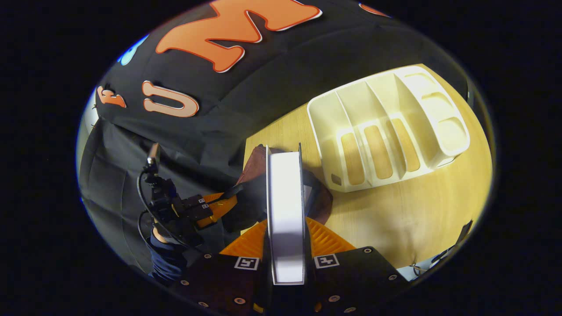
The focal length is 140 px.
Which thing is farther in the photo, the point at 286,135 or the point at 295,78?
the point at 286,135

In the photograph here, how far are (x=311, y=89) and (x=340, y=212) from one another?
1.612ft

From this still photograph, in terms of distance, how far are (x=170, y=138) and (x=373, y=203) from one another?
1.051m

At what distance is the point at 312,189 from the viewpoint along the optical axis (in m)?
0.398

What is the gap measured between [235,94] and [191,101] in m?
0.183

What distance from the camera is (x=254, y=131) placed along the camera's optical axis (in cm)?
77.4

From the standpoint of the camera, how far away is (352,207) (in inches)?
13.90

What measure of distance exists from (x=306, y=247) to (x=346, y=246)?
0.099 ft

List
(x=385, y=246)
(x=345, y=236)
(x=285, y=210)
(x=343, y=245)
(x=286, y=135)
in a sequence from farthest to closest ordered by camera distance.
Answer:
(x=286, y=135)
(x=345, y=236)
(x=385, y=246)
(x=285, y=210)
(x=343, y=245)

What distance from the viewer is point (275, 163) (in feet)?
0.446

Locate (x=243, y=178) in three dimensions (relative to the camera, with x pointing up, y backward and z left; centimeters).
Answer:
(-7.9, -55.8, 15.3)

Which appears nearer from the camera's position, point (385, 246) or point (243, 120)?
point (385, 246)

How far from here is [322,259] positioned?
0.064m

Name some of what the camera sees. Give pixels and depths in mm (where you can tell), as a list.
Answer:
- worktop (408, 210)
- bookshelf (386, 131): 314 mm

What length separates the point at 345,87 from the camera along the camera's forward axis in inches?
10.11

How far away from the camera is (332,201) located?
0.393 m

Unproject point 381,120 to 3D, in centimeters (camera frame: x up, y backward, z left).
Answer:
(13.2, -31.9, -28.5)

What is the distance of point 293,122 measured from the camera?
2.019ft
